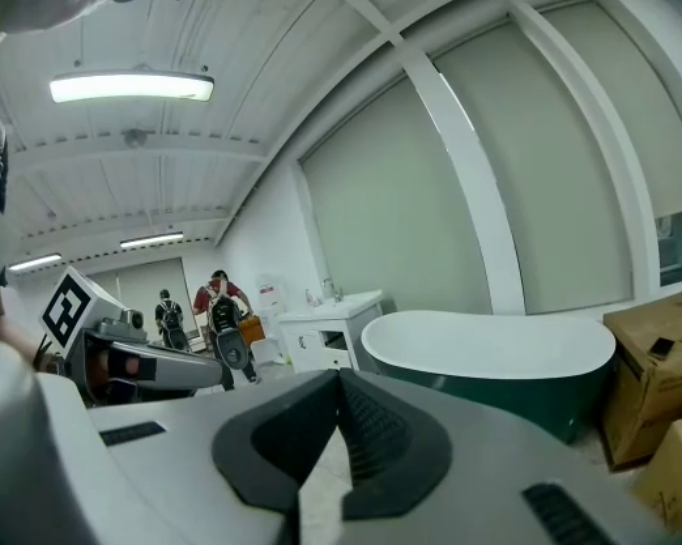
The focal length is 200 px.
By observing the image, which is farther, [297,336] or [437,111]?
[297,336]

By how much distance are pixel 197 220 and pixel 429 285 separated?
3.795 metres

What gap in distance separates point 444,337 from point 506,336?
381 mm

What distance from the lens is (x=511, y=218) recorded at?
3.337 feet

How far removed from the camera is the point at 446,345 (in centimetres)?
115.7

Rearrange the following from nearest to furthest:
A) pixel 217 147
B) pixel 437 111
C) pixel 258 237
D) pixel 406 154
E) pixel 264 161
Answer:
pixel 437 111 < pixel 406 154 < pixel 217 147 < pixel 264 161 < pixel 258 237

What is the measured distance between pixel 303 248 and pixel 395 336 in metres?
1.436

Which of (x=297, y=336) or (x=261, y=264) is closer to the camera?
(x=297, y=336)

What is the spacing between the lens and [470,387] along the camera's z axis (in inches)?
23.88

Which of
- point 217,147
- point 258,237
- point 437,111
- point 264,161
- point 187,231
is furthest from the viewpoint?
point 187,231

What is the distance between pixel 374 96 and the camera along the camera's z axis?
1407 mm

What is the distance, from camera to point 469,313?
1.303 meters

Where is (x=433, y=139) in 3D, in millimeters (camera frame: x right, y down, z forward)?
(683, -997, 1226)

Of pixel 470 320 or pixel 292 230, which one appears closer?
pixel 470 320

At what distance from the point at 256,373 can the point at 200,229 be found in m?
3.427

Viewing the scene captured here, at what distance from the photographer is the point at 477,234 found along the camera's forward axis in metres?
1.077

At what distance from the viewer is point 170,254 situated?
392.3cm

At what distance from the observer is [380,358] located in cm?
85.2

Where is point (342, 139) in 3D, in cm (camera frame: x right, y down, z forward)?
(1.6, -133.6, 175.6)

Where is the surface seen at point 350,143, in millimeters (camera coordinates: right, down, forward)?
(91, -1251, 1706)

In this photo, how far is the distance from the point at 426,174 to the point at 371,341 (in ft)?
4.117

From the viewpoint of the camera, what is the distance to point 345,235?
197.0 centimetres

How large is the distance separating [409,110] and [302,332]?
207.9 centimetres
